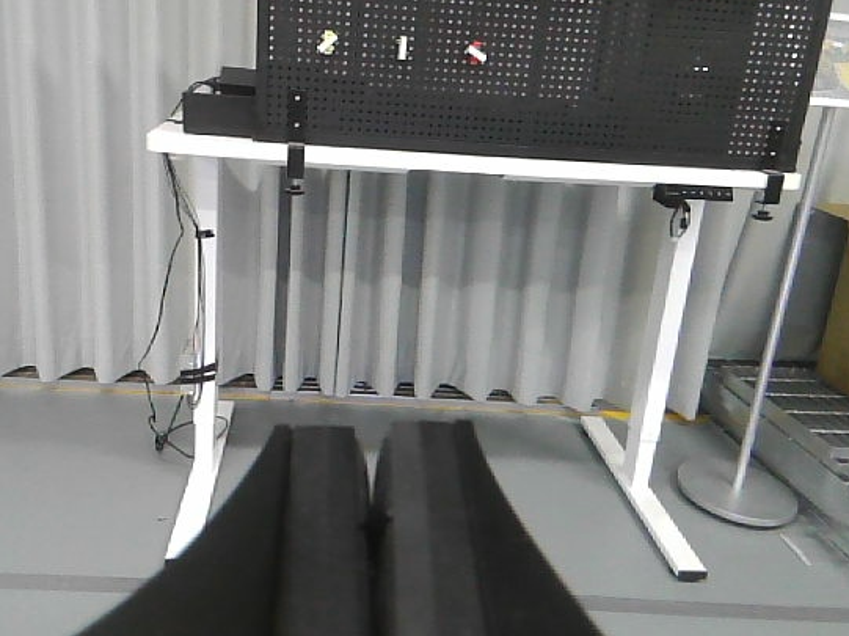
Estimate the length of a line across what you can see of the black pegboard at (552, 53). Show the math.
Actual span ≈ 97.9 cm
Opposite edges: (258, 53), (818, 53)
Apparent span = 818 - 258 = 560 px
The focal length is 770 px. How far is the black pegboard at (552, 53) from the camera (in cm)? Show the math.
Depth = focal length · actual span / apparent span = 770 · 97.9 / 560 = 134.6 cm
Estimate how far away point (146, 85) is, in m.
2.005
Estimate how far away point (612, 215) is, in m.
2.120
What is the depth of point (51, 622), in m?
1.365
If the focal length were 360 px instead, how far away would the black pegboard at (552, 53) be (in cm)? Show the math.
Depth = focal length · actual span / apparent span = 360 · 97.9 / 560 = 62.9 cm
